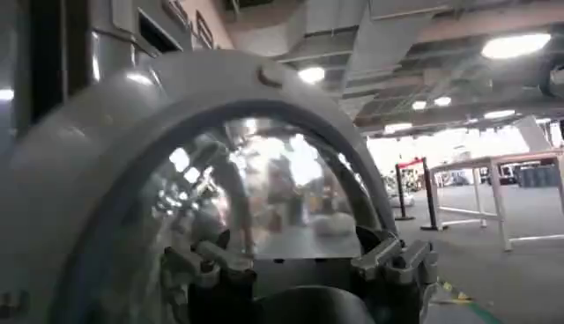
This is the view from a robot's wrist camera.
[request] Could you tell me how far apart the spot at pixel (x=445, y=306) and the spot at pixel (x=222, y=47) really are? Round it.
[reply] 433 cm.
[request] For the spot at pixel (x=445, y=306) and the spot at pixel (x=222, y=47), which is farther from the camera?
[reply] The spot at pixel (x=222, y=47).
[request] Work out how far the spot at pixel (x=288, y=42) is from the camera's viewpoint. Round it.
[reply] 546 cm.
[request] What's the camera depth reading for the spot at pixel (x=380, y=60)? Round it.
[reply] 668 cm.
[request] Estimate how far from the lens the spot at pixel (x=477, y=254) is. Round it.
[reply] 255 cm.
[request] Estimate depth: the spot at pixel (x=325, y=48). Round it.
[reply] 630 cm.
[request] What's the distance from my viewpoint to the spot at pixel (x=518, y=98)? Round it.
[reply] 761 cm.
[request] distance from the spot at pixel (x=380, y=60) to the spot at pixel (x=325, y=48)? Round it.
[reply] 137 cm.
